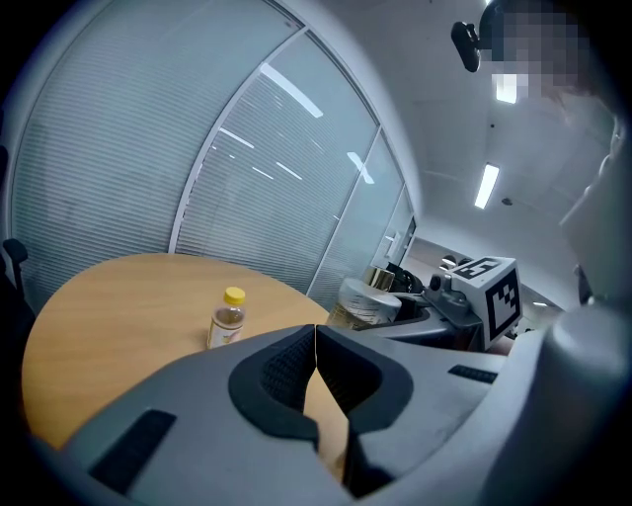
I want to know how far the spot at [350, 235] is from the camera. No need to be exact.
150cm
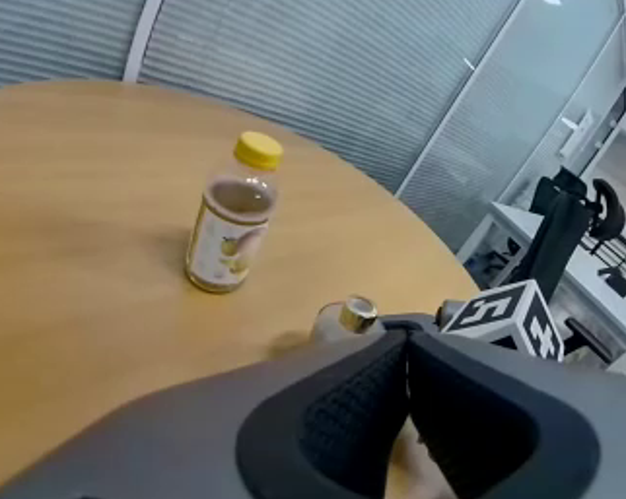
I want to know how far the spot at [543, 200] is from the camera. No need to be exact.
178cm
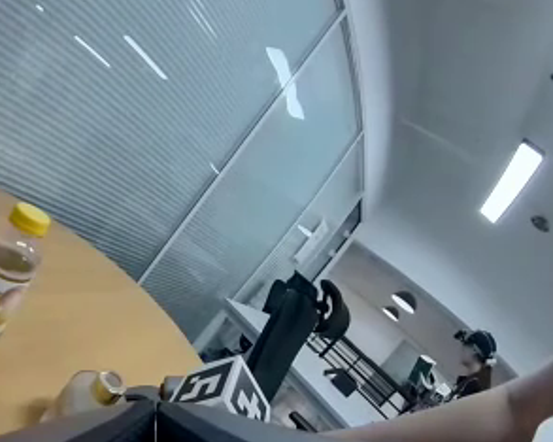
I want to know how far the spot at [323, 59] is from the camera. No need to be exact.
157cm
